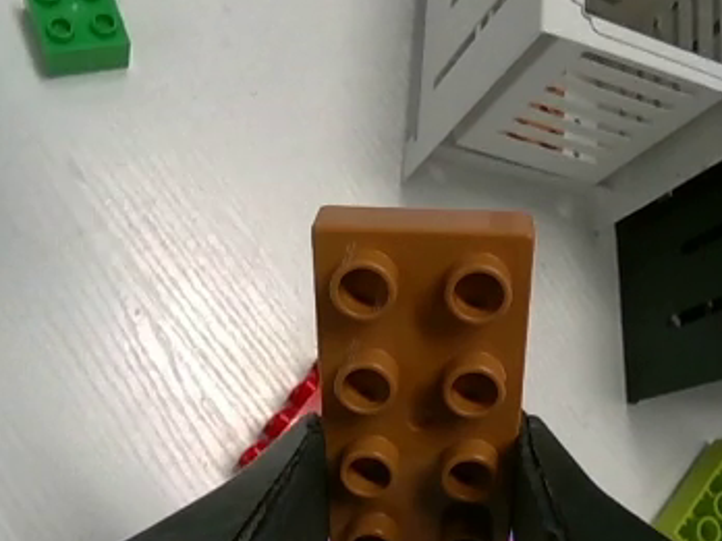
spatial distance the point at x=548, y=96 to the point at x=611, y=7 (centimetres)	10
farther object (the point at x=505, y=463 | the point at x=175, y=378)	point at x=175, y=378
closest to lens, the point at x=326, y=517 or the point at x=611, y=7	point at x=326, y=517
closer to viewer the point at x=548, y=150 vs the point at x=30, y=450	point at x=30, y=450
sensor-to-point at x=548, y=96 distance (centimetres)	30
true distance the point at x=175, y=378 to the point at x=505, y=463 (centimetres)	22
measured distance the point at x=30, y=450 to the point at x=326, y=517 (centimetres)	21
